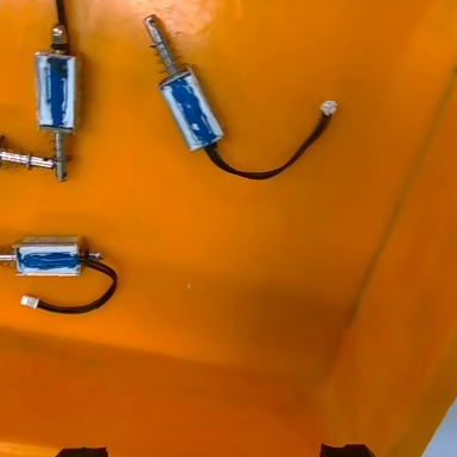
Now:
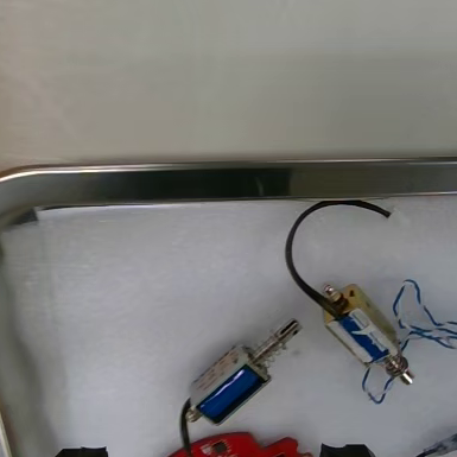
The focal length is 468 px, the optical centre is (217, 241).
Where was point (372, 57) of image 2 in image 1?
out of view
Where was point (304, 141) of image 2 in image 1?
out of view
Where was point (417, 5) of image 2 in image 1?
out of view
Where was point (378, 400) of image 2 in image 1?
out of view
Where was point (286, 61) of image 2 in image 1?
out of view
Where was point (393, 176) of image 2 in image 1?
out of view
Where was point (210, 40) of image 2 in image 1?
out of view
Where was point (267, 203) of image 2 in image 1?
out of view
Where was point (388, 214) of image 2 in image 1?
out of view
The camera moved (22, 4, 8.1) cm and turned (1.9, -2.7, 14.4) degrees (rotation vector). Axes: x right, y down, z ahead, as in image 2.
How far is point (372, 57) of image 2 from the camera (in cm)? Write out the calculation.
Same point in image 1: out of view, so can't triangulate
Estimated depth ≈ 15.4 cm
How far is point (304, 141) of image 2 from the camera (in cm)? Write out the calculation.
Same point in image 1: out of view, so can't triangulate
Estimated depth ≈ 16.2 cm
